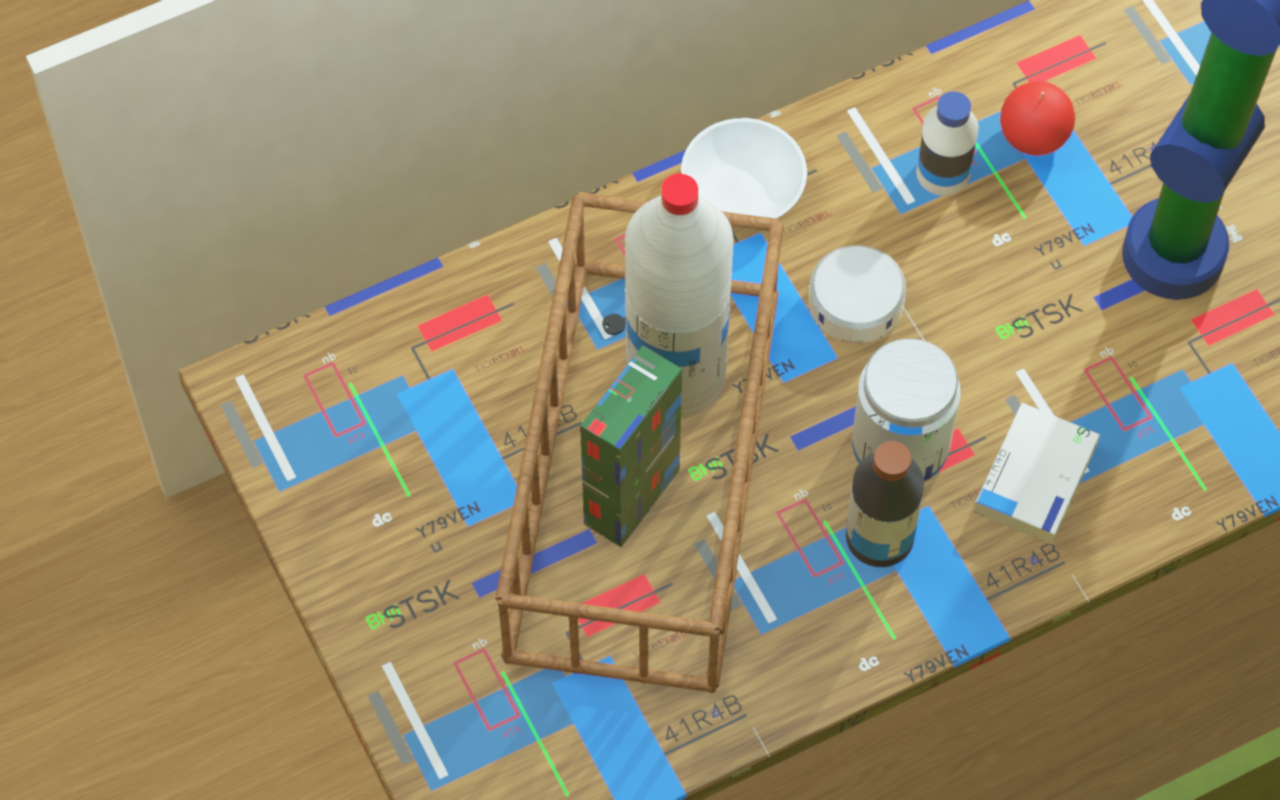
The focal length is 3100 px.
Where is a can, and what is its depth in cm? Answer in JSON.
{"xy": [857, 294], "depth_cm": 272.9}
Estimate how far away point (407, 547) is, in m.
2.653
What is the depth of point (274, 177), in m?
3.006
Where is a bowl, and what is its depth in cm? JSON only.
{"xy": [747, 167], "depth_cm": 282.7}
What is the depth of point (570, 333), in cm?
273.5
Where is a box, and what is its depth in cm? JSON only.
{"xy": [631, 446], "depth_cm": 251.2}
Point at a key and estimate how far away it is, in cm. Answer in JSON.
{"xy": [614, 324], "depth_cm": 275.1}
